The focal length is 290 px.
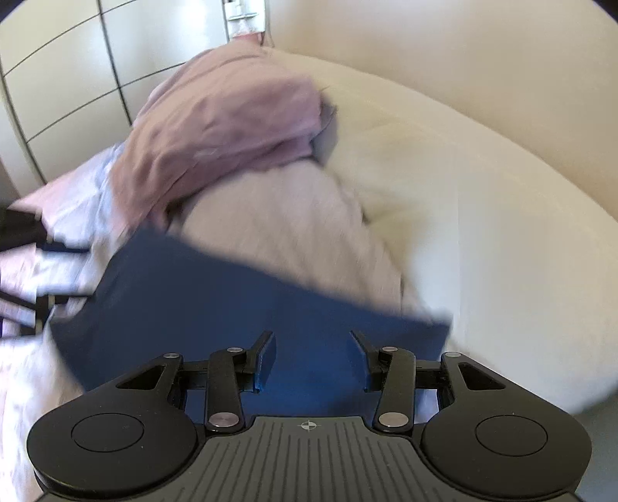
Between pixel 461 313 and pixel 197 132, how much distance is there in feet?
1.73

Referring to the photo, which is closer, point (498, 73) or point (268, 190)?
point (498, 73)

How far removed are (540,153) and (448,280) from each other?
247mm

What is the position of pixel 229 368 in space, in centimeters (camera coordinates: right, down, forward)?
(-2.5, 3.0, 8.1)

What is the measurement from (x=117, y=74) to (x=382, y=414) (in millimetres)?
2387

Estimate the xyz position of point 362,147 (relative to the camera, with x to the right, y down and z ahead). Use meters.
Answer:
(0.087, -0.205, 0.452)

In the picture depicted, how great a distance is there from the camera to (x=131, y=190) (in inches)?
18.45

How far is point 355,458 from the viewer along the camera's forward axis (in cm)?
4.6

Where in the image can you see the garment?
(216, 301)

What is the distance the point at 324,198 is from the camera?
47.0 cm

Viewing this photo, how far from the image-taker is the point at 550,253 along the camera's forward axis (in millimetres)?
241

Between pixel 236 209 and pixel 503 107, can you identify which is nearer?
pixel 503 107

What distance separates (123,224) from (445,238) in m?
0.59

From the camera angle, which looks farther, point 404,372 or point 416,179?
point 416,179

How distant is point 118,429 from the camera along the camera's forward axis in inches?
1.82

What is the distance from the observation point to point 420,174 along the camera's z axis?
37.8 cm

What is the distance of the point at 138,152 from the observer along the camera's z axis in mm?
466

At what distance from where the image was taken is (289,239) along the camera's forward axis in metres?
0.44
